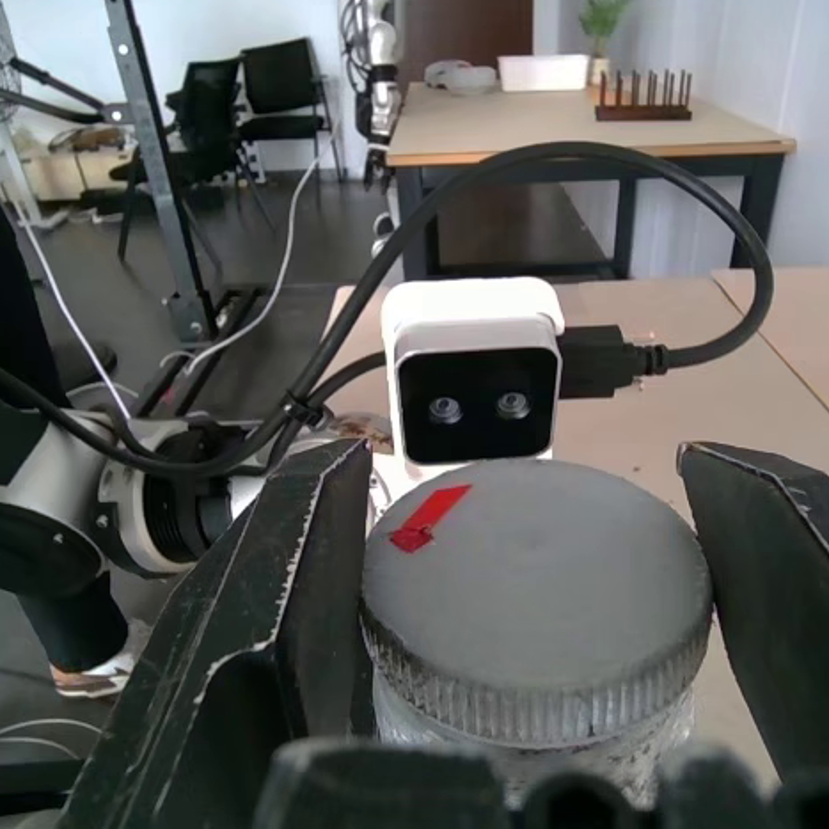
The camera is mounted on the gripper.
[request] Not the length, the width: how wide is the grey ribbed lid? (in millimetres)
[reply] 42
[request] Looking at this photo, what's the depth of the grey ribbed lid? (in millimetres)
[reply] 83
